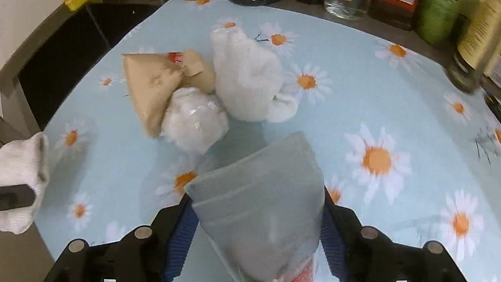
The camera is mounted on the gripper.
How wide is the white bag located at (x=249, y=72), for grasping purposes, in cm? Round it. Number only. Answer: 6
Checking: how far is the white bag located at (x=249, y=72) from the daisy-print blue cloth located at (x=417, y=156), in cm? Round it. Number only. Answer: 16
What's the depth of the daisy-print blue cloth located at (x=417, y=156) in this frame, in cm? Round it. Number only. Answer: 17
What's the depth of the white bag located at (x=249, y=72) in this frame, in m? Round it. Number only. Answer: 0.17
